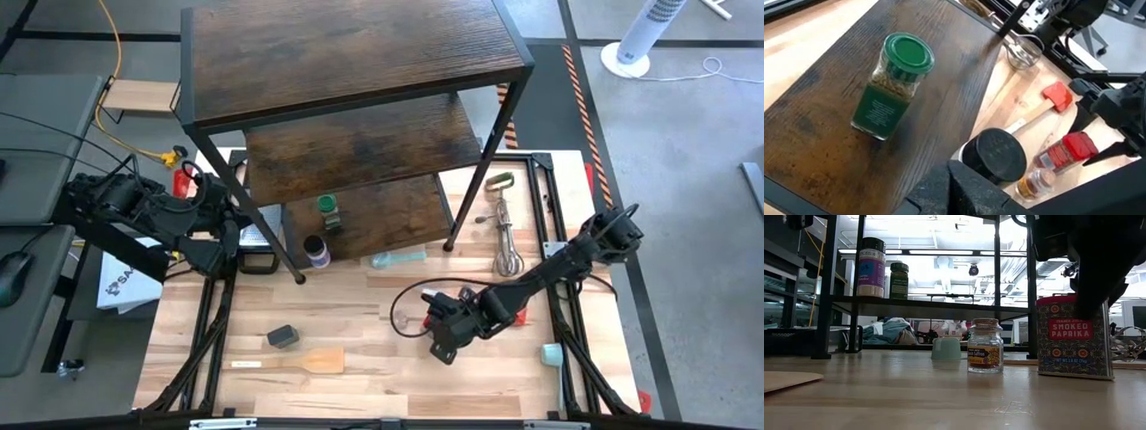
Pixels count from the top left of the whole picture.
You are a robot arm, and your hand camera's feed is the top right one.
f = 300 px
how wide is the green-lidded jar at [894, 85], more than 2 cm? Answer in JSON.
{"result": true}
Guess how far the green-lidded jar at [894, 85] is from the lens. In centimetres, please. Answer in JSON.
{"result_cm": 24.9}
